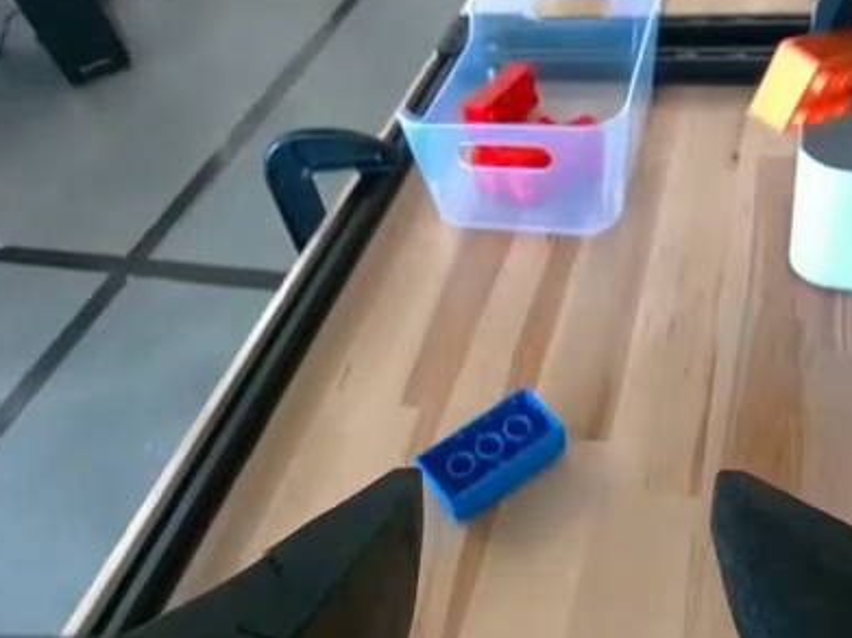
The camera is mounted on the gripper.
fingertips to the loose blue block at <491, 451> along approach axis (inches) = 8.2
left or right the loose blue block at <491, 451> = left
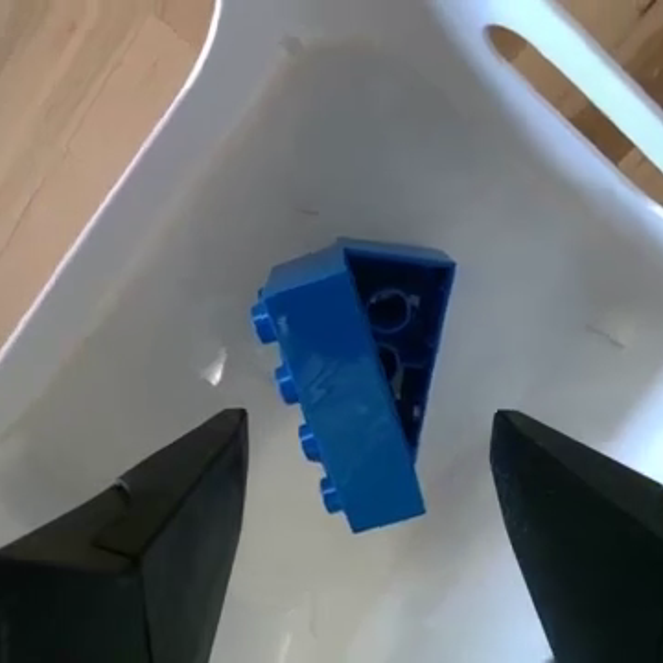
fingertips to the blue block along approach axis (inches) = 1.1
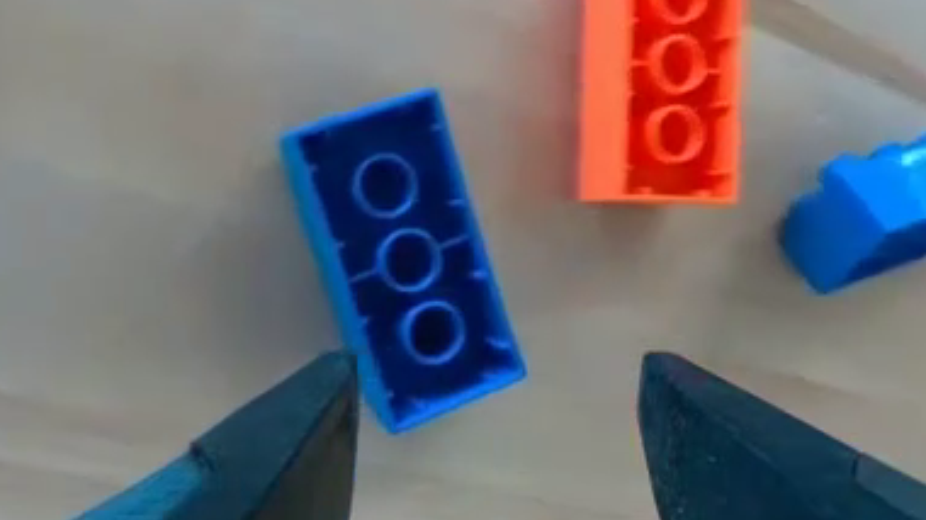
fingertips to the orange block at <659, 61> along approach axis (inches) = 3.4
